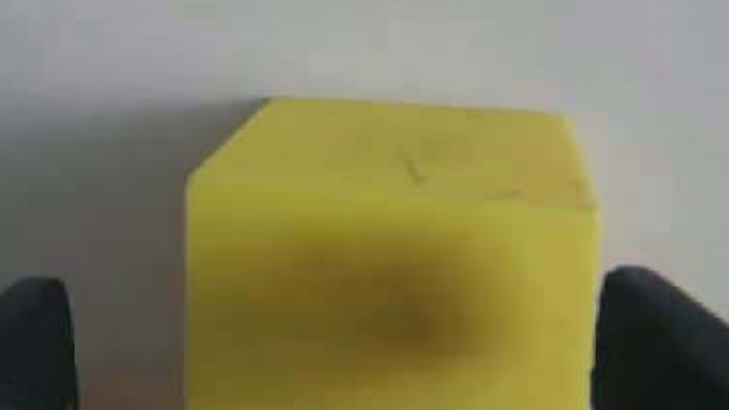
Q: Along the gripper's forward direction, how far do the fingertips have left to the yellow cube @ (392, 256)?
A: Approx. 2.1 cm.
